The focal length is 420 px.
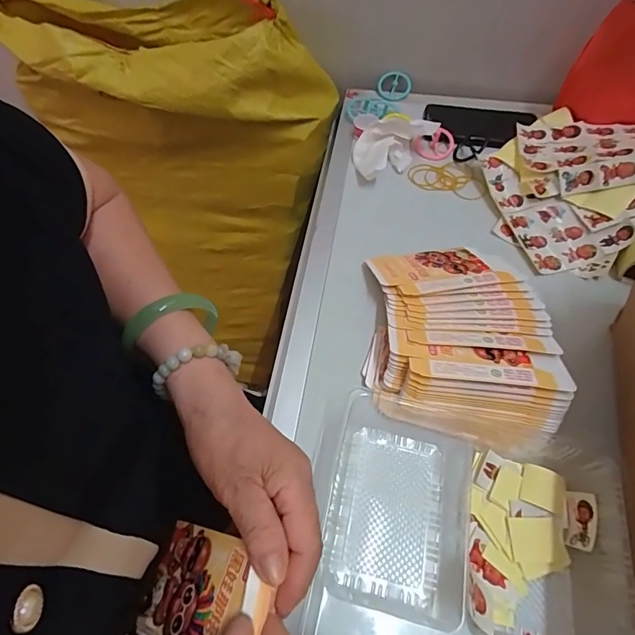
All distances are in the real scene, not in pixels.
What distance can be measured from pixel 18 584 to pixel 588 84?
2.246 ft

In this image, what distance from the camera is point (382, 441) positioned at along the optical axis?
371mm

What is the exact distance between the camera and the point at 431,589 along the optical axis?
0.322m

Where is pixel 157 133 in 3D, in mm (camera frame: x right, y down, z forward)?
(-245, -281, 614)

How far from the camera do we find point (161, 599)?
27.1cm

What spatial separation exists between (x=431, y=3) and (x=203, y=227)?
0.498 m

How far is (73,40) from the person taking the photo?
0.502m

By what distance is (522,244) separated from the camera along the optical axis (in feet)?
1.592

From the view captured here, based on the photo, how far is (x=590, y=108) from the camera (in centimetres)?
52.1

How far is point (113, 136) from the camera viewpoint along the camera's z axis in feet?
2.033

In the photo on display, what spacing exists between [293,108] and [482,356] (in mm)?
420

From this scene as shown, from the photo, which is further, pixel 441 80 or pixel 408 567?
pixel 441 80

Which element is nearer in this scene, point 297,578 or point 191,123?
point 297,578

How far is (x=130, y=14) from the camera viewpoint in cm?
55.9

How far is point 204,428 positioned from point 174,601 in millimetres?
109

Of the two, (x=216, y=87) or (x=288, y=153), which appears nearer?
(x=216, y=87)

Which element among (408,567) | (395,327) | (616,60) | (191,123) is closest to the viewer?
(408,567)

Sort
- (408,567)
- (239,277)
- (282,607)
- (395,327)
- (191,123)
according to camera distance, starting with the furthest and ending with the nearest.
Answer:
(239,277)
(191,123)
(395,327)
(408,567)
(282,607)

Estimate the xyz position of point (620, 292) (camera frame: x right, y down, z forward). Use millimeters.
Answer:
(321, -28, 455)

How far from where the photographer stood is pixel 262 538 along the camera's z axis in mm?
240

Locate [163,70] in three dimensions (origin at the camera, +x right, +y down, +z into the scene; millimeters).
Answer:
(-202, -324, 523)

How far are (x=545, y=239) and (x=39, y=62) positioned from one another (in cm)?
67.8

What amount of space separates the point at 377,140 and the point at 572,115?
0.814ft
